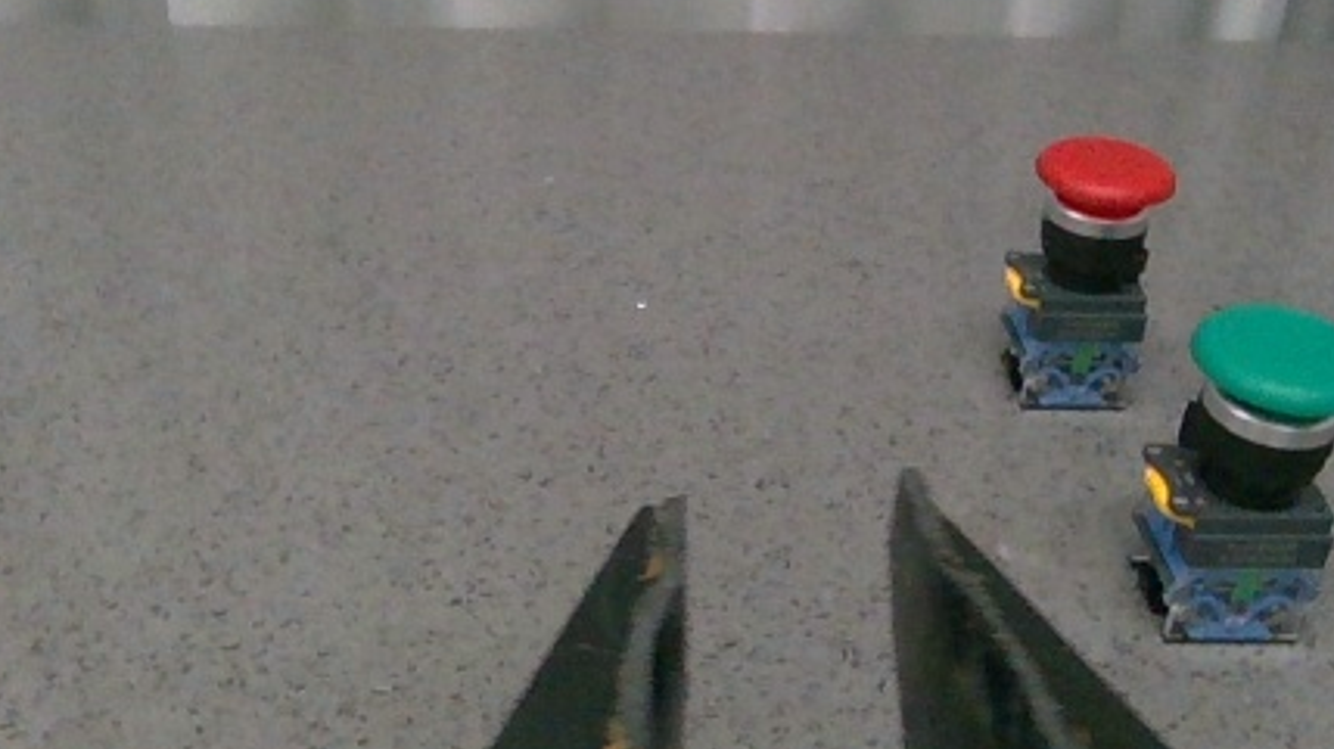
Of the green button at (1279, 358) and the red button at (1105, 178), the more remote from the camera is the red button.
A grasp on the red button at (1105, 178) requires a jaw opening of about four centimetres.
